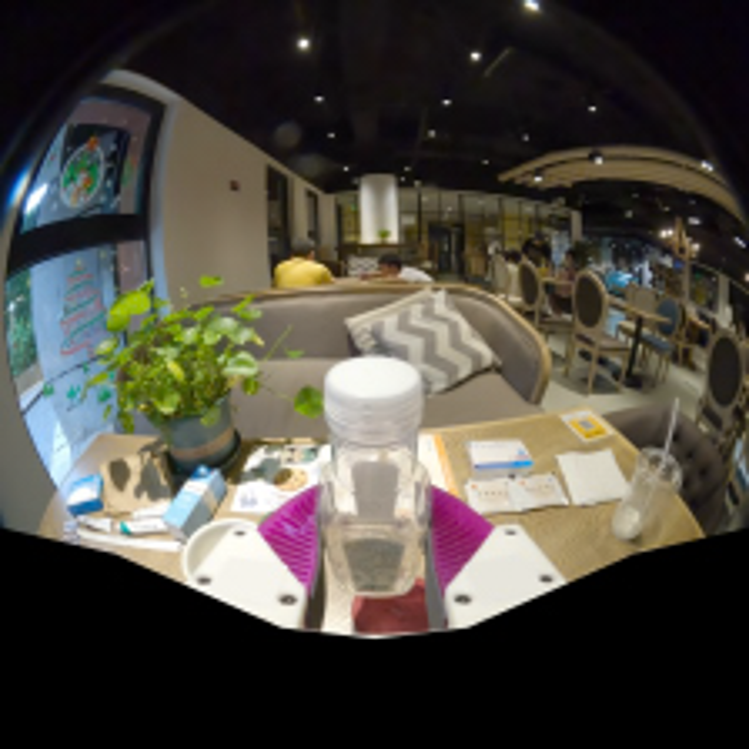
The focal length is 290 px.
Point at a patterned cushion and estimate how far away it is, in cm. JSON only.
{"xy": [433, 336], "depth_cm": 112.0}
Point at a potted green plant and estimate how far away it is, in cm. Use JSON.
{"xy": [175, 369], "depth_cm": 28.8}
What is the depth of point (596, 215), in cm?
422.7
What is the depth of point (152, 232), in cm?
118.7
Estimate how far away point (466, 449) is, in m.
0.443
